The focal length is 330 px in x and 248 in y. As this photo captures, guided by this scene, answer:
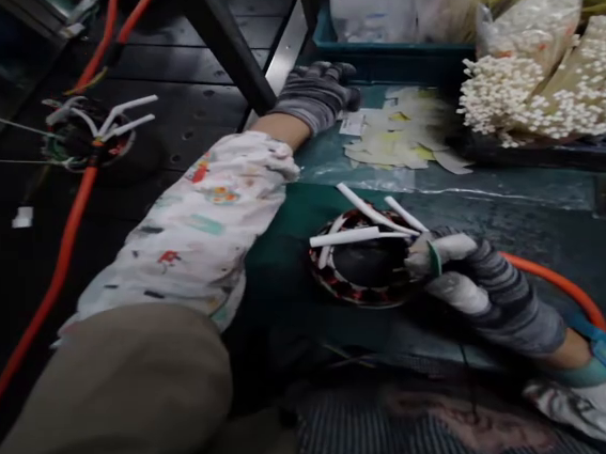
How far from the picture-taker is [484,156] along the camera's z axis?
15.21 inches

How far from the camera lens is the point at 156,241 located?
26.9cm

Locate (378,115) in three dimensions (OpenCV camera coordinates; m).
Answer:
(0.105, -0.205, 0.433)

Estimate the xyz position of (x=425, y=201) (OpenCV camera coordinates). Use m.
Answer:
(0.149, -0.041, 0.397)

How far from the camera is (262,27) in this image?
517 mm

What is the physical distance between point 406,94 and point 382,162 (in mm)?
144

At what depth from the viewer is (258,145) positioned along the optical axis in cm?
31.4

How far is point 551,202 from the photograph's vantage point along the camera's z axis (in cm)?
37.1

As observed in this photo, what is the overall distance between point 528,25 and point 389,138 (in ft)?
0.66

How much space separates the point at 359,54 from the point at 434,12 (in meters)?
0.11

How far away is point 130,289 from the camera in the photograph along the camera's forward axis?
0.25 metres

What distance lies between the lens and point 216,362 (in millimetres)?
231

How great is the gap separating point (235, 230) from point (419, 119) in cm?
30.9

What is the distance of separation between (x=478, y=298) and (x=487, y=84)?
0.805 ft

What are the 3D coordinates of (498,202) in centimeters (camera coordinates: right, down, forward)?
(23.0, -3.8, 38.2)

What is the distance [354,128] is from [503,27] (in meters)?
0.21

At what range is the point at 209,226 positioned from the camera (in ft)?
0.92

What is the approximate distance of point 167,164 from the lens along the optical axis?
481mm
